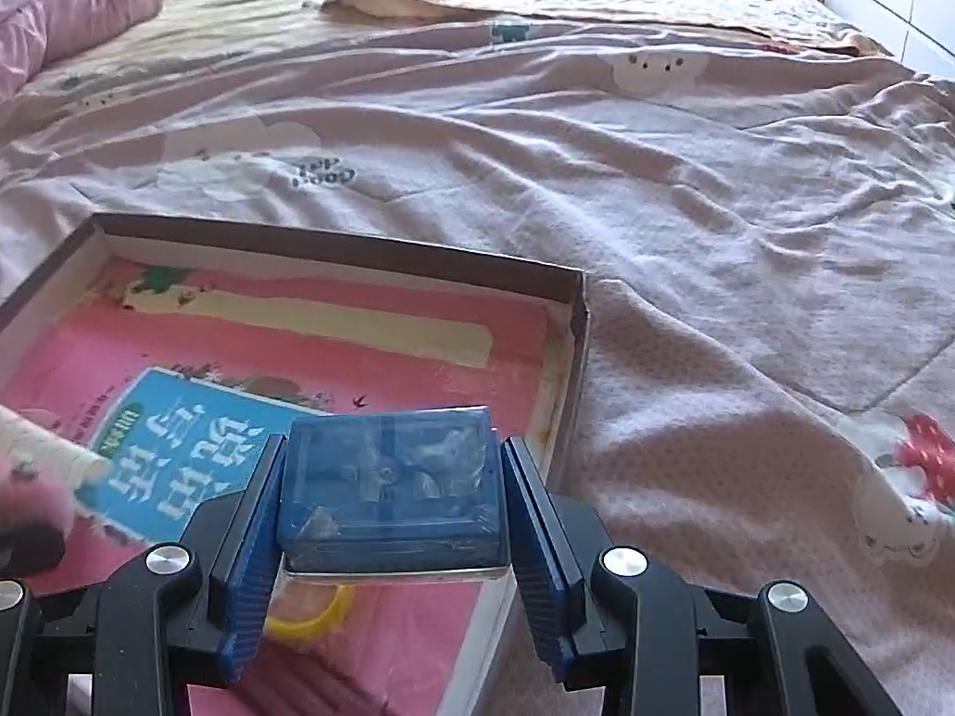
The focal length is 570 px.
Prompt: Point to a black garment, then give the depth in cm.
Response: This image doesn't seem to have a black garment in it.

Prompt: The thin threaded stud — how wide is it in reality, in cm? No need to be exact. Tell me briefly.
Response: I can't see the thin threaded stud here.

Prompt: Is the blue box's width under 3 centimetres?
Response: no

